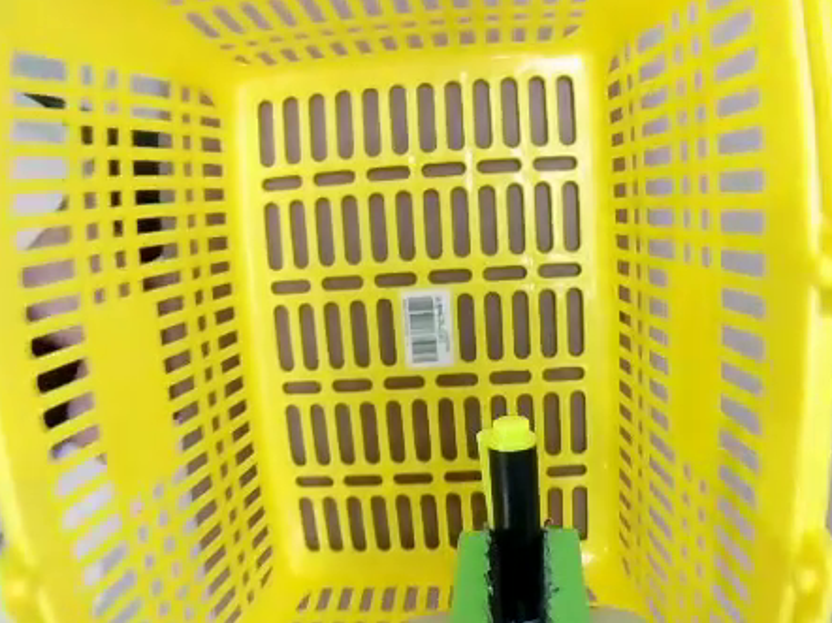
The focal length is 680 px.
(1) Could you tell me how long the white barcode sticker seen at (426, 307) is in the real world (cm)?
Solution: I'd say 4 cm.
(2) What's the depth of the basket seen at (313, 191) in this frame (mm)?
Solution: 328 mm from the camera.
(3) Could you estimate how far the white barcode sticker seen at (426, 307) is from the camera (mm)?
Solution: Estimated at 341 mm.
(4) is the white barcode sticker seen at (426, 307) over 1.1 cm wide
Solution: Yes
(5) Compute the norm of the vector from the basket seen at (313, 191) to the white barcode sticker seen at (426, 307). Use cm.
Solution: approx 8 cm
